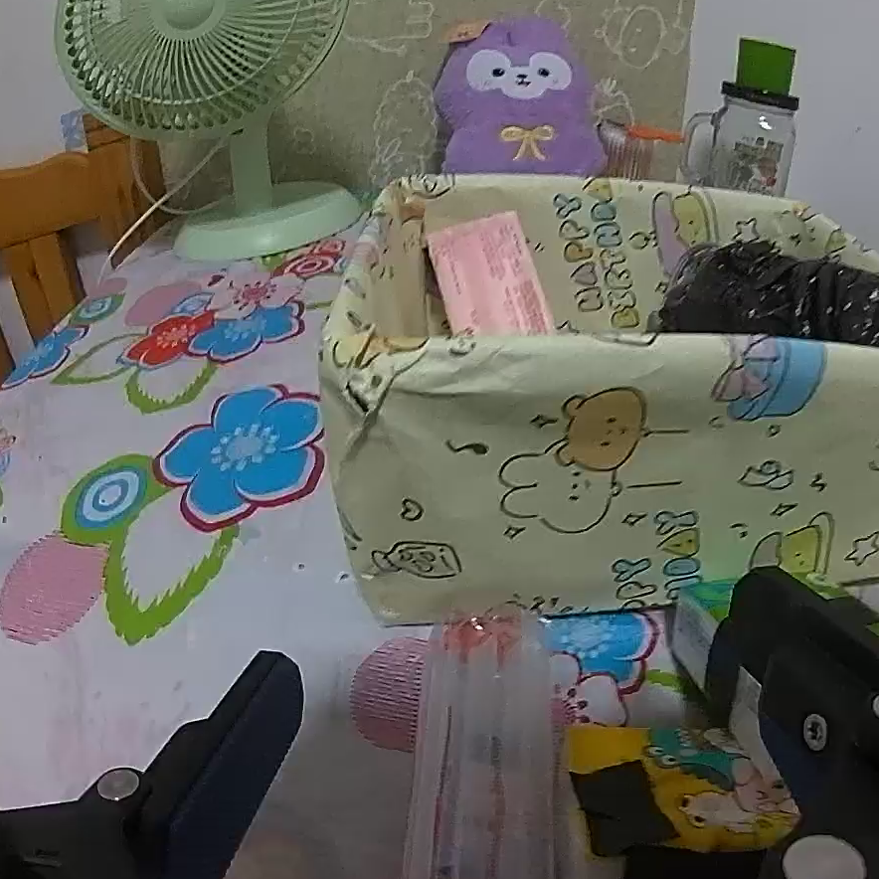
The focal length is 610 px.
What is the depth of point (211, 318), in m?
0.348
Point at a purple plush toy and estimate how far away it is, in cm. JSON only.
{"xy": [522, 104], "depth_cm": 43.8}
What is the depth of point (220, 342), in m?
0.324
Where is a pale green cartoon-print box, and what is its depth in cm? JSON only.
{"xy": [621, 452], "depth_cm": 14.3}
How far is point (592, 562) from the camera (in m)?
0.168
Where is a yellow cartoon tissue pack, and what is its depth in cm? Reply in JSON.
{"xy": [681, 791], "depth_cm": 12.2}
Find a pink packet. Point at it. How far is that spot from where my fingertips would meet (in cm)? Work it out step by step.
Where the fingertips would meet: at (526, 649), depth: about 13.1 cm
Pink packet: at (492, 278), depth: about 23.6 cm
Forward = object depth - fingertip depth = 23.6 - 13.1 = 10.5 cm
Right of the fingertips: about -1.4 cm
Down from the fingertips: about -12.0 cm
Distance = sqrt(forward^2 + right^2 + down^2) = sqrt(10.5^2 + (-1.4)^2 + (-12.0)^2) = 16.0 cm
